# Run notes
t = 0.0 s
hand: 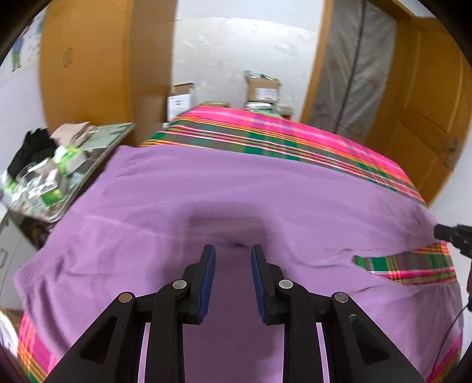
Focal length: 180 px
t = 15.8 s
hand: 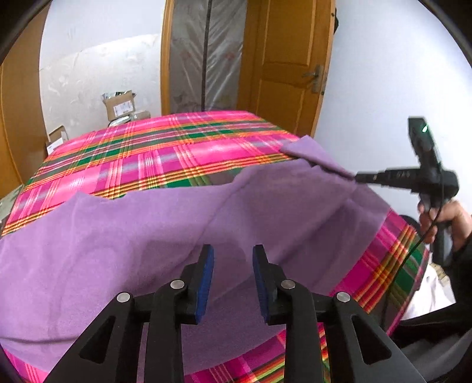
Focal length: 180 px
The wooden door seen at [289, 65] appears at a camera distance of 0.962 meters.
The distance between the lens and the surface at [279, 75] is 1.093 meters.
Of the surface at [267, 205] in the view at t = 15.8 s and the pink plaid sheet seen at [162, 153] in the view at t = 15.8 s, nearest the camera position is the surface at [267, 205] in the view at t = 15.8 s.
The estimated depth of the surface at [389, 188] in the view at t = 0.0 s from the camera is 0.329 meters.
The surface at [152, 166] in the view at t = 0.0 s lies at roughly 0.239 meters from the camera.
